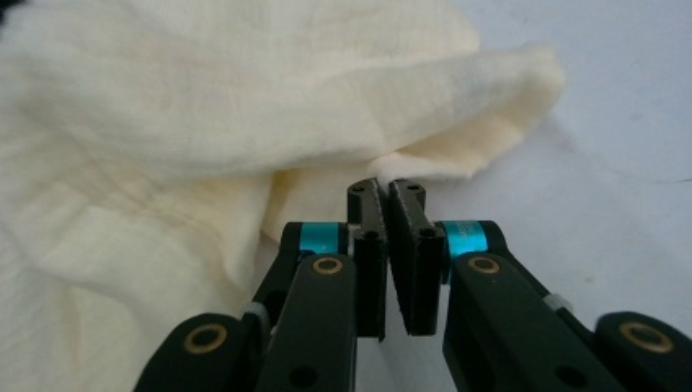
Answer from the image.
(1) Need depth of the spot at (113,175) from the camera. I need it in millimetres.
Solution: The depth is 130 millimetres.
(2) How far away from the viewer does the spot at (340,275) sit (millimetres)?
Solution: I'd estimate 67 millimetres.
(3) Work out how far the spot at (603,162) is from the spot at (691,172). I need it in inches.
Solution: Roughly 1.1 inches.
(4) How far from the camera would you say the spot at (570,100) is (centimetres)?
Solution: About 14.5 centimetres.
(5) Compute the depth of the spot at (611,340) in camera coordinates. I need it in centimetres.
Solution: Maybe 5.4 centimetres.
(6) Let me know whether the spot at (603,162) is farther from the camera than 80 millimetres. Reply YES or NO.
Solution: YES.
